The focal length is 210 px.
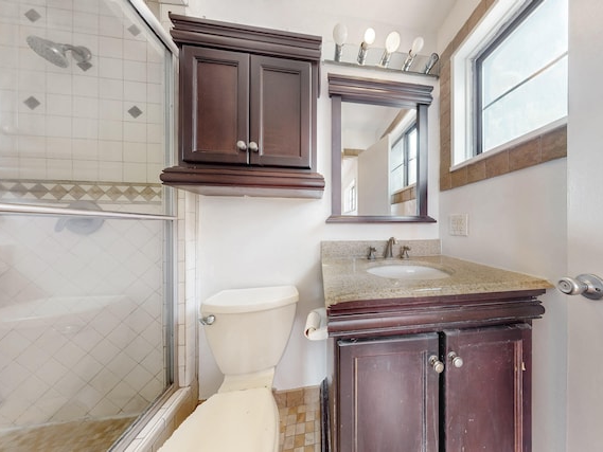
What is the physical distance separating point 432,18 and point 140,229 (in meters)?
2.07

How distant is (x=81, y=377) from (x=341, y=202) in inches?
65.8

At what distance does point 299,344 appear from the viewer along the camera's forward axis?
123 centimetres

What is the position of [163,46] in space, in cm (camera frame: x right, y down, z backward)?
(-71, -92, -103)

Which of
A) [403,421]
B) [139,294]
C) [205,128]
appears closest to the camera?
[403,421]

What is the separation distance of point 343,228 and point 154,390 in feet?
4.36

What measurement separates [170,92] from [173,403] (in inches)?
62.2

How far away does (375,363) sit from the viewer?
0.64 meters

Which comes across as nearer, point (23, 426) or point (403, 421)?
point (403, 421)

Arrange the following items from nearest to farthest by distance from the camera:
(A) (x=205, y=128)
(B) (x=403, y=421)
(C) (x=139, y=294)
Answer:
(B) (x=403, y=421)
(A) (x=205, y=128)
(C) (x=139, y=294)

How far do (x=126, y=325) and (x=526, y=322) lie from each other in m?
1.76

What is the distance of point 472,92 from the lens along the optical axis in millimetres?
1231

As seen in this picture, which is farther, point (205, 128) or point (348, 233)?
point (348, 233)

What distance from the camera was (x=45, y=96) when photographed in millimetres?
961

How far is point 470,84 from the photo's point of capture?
1229 mm

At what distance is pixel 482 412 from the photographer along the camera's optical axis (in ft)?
2.31

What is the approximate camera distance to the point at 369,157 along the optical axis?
1.28 meters

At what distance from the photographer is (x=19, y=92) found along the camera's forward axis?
0.93 metres

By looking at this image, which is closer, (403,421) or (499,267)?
(403,421)

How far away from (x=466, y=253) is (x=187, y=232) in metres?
1.46

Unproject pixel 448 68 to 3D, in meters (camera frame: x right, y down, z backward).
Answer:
(0.83, -0.90, -1.25)

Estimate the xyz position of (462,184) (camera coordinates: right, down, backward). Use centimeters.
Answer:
(84, -22, -116)

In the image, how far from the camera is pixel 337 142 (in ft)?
4.04
